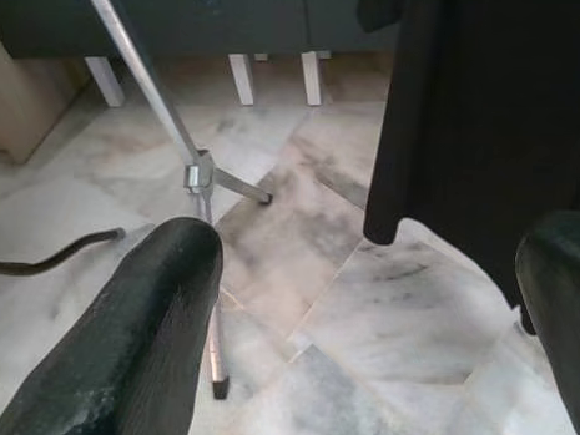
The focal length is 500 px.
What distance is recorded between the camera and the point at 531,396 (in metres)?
0.748

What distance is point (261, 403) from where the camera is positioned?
80.5cm

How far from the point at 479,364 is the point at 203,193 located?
1.691 ft

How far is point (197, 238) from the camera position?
94 millimetres

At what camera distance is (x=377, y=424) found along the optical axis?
75.5cm

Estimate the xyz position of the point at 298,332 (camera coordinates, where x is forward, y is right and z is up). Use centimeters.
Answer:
(88.0, 1.8, -20.2)

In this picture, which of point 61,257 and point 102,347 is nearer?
point 102,347

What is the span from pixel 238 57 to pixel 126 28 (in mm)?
731

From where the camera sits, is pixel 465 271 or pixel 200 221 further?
pixel 465 271

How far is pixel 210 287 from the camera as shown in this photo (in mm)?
97

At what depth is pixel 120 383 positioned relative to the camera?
0.060 metres

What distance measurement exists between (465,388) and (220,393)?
392mm

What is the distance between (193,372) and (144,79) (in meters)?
0.571

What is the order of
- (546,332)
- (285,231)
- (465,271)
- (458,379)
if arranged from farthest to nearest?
1. (285,231)
2. (465,271)
3. (458,379)
4. (546,332)

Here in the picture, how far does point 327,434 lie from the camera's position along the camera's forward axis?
2.483ft

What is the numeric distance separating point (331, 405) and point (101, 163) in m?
0.829

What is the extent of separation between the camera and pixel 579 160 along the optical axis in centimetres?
48.5

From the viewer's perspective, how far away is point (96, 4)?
1.765 ft

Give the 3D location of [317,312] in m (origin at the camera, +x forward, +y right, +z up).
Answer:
(0.901, 0.052, -0.171)

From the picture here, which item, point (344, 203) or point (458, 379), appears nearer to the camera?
point (458, 379)

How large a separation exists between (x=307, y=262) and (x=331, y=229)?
0.091 metres

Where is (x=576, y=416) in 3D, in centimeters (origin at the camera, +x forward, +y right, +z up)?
(7.9, 4.8, -3.3)

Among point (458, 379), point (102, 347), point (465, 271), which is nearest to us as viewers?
point (102, 347)
